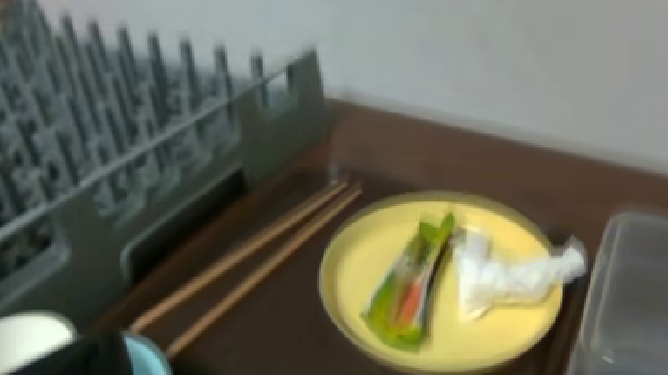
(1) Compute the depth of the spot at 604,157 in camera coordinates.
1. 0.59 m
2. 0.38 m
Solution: 1.
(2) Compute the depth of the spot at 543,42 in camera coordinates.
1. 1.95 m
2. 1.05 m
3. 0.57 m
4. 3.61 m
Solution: 3.
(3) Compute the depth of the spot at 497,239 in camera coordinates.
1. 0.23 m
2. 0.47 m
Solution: 2.
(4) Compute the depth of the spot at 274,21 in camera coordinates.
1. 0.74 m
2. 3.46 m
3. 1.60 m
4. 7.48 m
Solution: 1.
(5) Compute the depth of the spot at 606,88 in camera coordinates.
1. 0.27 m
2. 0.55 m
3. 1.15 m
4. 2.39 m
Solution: 2.
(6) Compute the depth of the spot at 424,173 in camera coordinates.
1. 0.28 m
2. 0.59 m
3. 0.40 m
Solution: 2.
